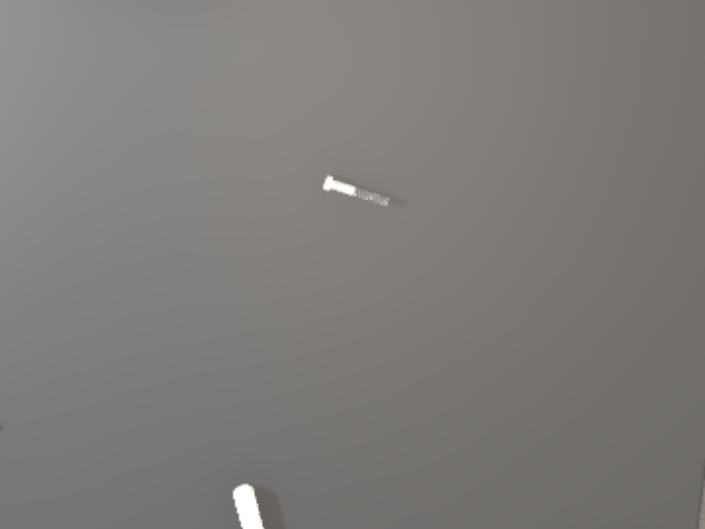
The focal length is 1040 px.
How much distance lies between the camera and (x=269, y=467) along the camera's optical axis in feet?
1.548

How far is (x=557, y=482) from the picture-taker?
0.476m

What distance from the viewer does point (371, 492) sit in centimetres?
47.6

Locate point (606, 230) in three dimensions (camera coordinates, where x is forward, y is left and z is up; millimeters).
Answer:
(446, -108, 15)

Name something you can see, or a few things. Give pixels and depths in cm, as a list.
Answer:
- bolt (353, 191): 43.5 cm

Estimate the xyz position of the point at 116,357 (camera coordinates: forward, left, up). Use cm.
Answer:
(45.8, 10.3, -4.0)

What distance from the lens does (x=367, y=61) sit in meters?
0.426

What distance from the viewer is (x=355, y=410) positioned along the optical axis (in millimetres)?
466

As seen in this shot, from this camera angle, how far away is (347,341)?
0.457 metres

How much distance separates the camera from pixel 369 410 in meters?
0.466

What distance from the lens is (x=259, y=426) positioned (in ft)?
1.532
